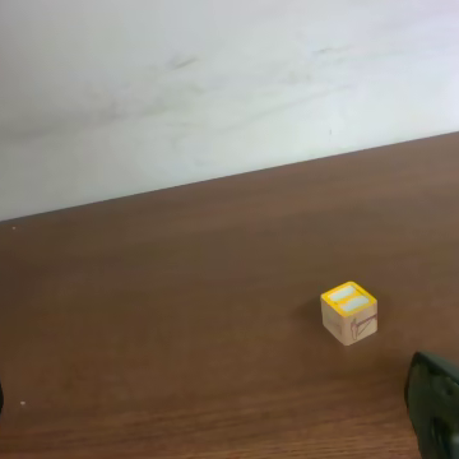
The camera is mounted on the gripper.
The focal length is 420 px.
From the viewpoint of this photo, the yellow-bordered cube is 29.3cm away.
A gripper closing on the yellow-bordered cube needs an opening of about 4.5cm.
